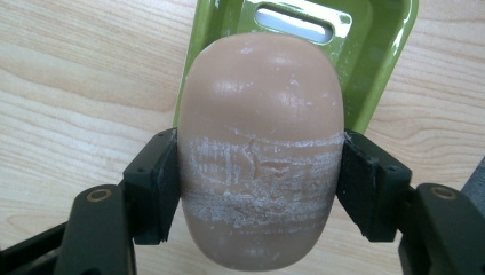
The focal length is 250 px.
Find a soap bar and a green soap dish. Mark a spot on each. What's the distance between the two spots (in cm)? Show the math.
Soap bar: pixel (261, 117), depth ≈ 7.0 cm
Green soap dish: pixel (357, 29), depth ≈ 12.9 cm
Difference across the image ≈ 7.5 cm
Depth difference = 12.9 - 7.0 = 5.9 cm
Total distance = sqrt(difference across the image^2 + depth difference^2) = sqrt(7.5^2 + 5.9^2) = 9.5 cm
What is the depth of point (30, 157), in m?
0.166
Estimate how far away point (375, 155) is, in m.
0.076
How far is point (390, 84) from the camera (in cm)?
15.0
